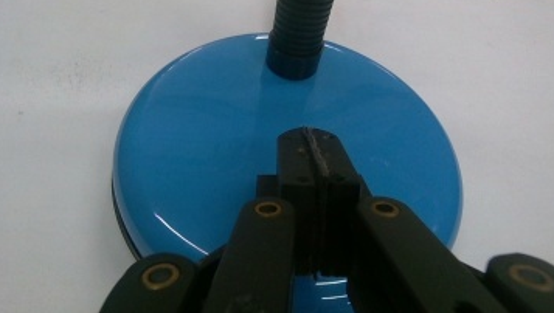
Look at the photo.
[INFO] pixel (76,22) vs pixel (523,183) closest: pixel (523,183)
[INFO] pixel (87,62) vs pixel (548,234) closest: pixel (548,234)
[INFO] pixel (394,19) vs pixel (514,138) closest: pixel (514,138)
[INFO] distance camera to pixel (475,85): 20.6 cm
